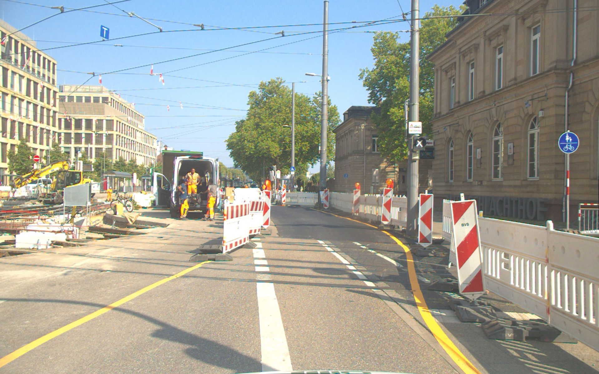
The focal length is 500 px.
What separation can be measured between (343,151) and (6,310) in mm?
67340

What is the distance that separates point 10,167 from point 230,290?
2977 inches

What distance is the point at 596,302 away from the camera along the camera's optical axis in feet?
14.2

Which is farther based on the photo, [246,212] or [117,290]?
[246,212]

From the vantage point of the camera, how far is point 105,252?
10.6m

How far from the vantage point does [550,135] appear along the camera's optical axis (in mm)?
20657

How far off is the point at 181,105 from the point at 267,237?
14.8 metres

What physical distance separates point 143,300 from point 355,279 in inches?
127

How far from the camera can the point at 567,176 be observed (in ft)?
65.8

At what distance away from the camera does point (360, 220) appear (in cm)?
1932

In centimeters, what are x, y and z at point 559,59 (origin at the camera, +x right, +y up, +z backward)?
(1032, 480, -2036)

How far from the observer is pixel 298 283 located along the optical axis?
24.3 ft

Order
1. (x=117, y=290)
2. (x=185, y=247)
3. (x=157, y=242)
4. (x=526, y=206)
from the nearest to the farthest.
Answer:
(x=117, y=290) < (x=185, y=247) < (x=157, y=242) < (x=526, y=206)

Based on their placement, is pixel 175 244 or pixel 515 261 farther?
pixel 175 244

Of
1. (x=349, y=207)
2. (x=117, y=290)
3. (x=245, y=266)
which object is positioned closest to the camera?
(x=117, y=290)

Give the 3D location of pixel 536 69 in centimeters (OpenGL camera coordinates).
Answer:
(1041, 491, -2257)

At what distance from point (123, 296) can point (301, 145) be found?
73879 mm

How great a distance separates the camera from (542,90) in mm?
21322

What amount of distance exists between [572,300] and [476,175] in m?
23.9

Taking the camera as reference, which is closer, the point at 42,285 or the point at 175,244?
the point at 42,285

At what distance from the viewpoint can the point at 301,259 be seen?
9.88 meters

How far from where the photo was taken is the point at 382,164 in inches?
2491

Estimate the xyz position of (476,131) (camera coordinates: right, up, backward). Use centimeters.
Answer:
(947, 277, -2772)
